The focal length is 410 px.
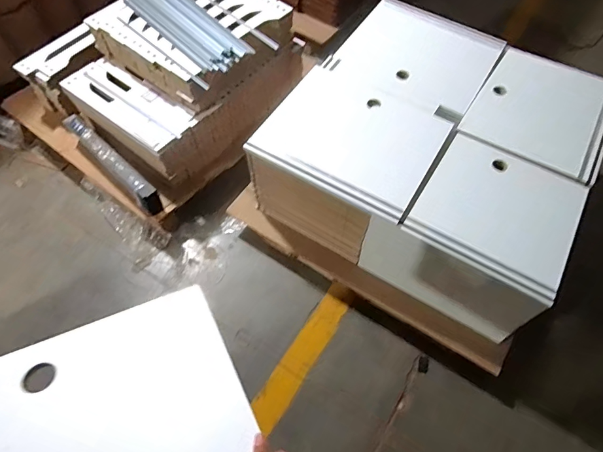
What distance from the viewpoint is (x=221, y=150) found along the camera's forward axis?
182.9 cm

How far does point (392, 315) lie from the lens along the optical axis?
1567 millimetres

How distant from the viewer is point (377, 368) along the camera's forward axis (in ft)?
4.88

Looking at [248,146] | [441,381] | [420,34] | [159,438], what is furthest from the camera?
[420,34]

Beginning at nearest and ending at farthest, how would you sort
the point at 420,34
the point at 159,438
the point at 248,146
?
the point at 159,438 → the point at 248,146 → the point at 420,34

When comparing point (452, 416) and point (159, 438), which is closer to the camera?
point (159, 438)

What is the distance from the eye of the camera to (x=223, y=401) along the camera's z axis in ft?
2.17

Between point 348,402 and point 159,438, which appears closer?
point 159,438

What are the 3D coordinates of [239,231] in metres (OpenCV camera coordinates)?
(-0.272, 0.026, 1.809)

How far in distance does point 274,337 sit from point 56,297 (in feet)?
2.94

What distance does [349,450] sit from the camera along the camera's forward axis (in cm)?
138.1

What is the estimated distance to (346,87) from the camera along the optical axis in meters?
1.52

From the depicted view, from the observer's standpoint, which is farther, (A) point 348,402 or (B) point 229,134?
(B) point 229,134

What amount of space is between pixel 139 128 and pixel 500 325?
1.51 m

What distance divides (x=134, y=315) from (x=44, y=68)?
1.55m

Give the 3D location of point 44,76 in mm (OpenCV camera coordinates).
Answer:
(-1092, -633, 1773)

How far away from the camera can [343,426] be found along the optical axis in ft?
4.65

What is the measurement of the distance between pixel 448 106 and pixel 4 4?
2.04m

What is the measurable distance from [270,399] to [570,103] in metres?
1.54

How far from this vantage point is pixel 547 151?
1.41 m

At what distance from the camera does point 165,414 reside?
2.178 ft

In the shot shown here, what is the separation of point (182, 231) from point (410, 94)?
1121mm

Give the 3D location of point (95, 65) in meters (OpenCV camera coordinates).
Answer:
(-0.879, -0.689, 1.778)
